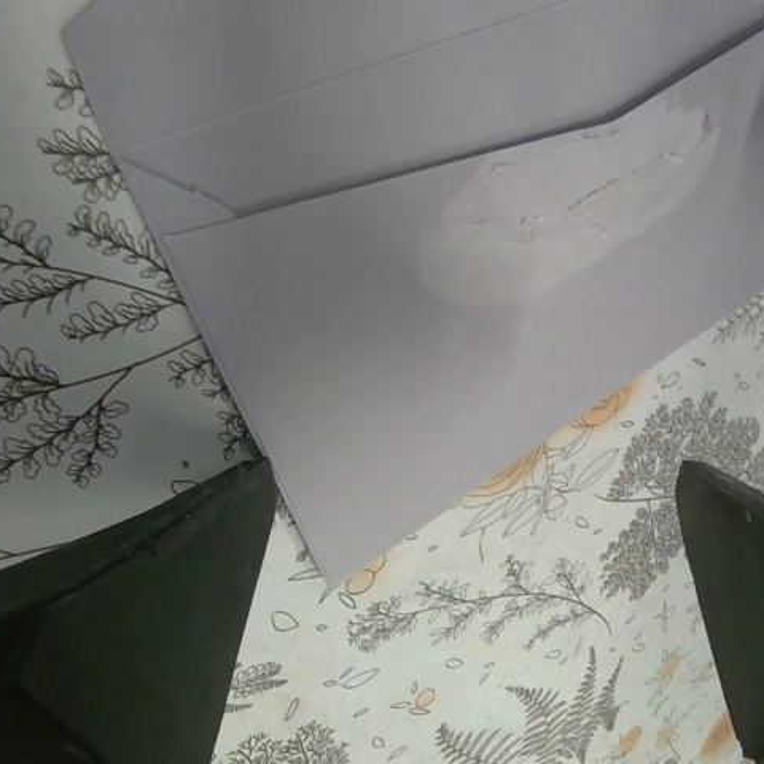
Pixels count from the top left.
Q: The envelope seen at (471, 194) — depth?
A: about 6.2 inches
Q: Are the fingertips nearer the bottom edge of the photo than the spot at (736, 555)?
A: no
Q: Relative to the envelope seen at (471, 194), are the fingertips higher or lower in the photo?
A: lower
